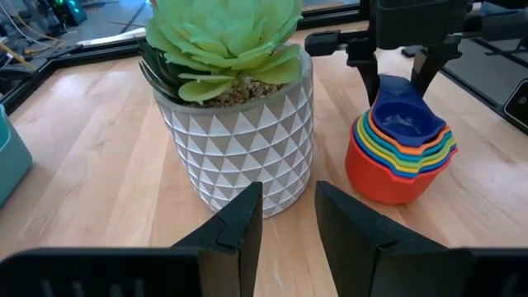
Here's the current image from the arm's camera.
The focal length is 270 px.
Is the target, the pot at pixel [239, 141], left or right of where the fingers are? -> left
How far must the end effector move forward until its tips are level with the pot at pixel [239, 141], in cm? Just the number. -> 7.9
